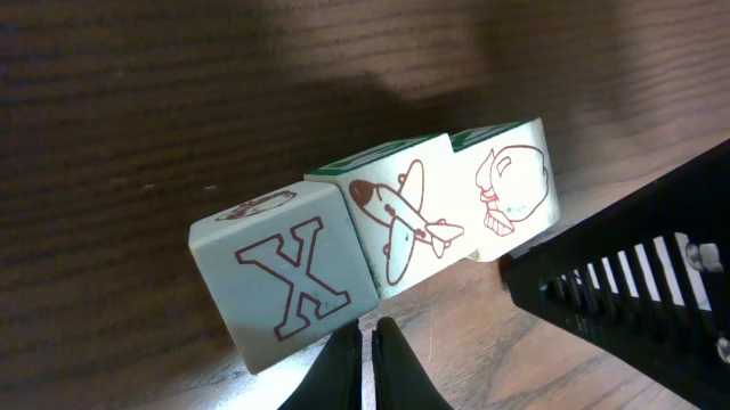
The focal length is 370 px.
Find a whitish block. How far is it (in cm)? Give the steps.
Location: (275, 248)
Opposite edges: (216, 302), (355, 236)
Size in the image = √((355 - 216)² + (302 - 236)²) = 154 px
True size ≈ 3.0 cm
Depth = focal length · true size / size in the image = 370 · 3.0 / 154 = 7.2 cm
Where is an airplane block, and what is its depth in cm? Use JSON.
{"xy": [396, 178], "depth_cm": 8.3}
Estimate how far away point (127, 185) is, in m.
0.087
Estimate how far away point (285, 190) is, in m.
0.088
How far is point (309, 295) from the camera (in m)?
0.077
